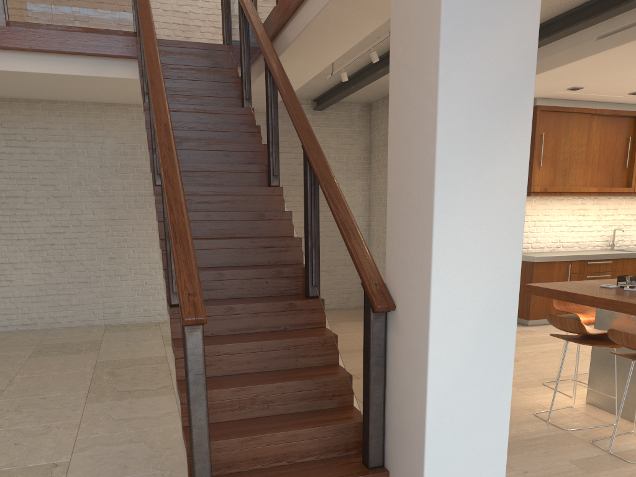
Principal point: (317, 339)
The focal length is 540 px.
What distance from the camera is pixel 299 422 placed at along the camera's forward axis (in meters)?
2.98

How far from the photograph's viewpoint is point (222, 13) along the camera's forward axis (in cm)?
576

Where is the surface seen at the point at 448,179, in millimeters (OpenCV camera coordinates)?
(525, -647, 2185)

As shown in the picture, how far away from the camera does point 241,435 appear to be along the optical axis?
282 cm

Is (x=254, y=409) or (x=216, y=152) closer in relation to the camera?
(x=254, y=409)

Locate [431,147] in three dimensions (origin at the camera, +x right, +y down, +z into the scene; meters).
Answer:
(0.46, -0.77, 2.17)

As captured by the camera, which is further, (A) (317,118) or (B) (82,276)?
(A) (317,118)

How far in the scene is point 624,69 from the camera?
17.4 ft

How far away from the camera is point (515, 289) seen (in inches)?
94.5

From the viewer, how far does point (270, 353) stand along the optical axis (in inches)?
128

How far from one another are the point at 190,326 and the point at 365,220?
631 cm

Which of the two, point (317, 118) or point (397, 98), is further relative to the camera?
point (317, 118)

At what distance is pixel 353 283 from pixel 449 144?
0.96 m

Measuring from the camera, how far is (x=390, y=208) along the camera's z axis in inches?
101

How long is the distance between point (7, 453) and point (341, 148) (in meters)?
6.16

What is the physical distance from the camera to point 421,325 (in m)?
2.37

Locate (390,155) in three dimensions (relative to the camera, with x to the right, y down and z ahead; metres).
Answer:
(0.34, -0.86, 2.52)

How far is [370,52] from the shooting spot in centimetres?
544

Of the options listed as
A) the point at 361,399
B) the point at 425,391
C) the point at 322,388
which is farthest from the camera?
the point at 322,388

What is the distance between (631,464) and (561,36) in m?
3.56

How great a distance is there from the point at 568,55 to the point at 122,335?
5.74 metres

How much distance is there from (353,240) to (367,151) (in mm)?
5740

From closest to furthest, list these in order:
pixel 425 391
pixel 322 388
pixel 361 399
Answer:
pixel 425 391 → pixel 361 399 → pixel 322 388
